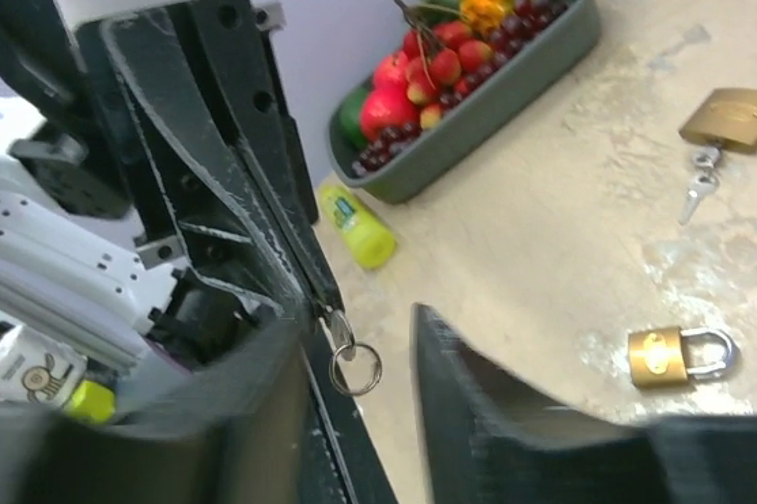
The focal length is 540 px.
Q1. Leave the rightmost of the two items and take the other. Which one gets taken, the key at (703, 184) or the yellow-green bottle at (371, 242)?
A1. the yellow-green bottle

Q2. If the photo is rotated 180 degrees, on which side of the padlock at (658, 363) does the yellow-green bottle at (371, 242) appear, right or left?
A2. right

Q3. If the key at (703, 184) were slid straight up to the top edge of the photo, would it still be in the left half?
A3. no

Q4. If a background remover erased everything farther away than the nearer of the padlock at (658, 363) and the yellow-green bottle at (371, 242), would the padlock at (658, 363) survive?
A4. yes

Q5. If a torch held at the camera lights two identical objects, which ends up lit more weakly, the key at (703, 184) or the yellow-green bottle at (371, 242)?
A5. the yellow-green bottle

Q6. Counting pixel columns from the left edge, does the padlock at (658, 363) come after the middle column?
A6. yes

